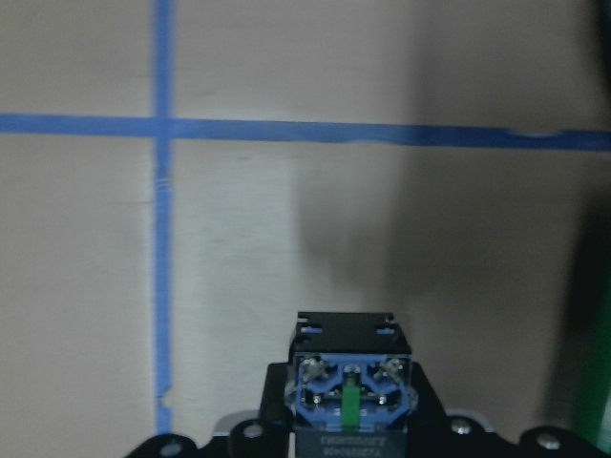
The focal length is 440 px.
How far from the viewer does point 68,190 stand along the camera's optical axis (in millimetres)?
239

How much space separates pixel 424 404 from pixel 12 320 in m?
0.243

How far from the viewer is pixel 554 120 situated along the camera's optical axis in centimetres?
21.7

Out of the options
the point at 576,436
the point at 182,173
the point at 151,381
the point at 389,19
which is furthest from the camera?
the point at 151,381

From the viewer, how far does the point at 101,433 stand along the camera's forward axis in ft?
0.877

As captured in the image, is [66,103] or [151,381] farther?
[151,381]

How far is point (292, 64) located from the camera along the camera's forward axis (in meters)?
0.219

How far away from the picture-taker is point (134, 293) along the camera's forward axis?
0.248 metres

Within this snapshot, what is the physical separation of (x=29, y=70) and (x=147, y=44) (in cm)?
6.5

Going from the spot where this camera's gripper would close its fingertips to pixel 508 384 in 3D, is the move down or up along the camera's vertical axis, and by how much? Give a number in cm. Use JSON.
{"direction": "down", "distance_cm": 2.7}

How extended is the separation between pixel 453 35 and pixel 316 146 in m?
0.084

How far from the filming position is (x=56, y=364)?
26.0 cm

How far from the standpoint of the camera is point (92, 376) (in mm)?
260

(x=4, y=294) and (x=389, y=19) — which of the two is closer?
(x=389, y=19)

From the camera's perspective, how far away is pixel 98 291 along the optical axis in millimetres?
249

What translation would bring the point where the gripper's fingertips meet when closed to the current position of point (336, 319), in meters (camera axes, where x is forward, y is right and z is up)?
(-0.011, -0.003, 0.028)

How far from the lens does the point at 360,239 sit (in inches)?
9.26

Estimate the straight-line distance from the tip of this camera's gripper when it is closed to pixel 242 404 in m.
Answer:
0.119

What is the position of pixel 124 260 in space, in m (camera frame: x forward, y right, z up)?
(0.245, -0.101, -0.017)

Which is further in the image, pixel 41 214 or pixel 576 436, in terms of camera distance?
pixel 41 214

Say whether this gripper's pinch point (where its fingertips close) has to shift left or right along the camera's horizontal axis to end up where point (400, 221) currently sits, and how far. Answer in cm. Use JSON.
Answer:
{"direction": "right", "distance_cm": 3.6}

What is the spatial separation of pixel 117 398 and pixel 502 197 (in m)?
0.244

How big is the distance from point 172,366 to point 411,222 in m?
0.158

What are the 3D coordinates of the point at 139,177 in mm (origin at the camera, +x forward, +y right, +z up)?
(235, -89, 28)

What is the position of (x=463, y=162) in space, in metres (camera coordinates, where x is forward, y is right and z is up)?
(0.224, 0.079, 0.034)

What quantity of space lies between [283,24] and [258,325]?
15.8cm

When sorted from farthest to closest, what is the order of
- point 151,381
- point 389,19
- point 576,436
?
point 151,381 > point 389,19 > point 576,436
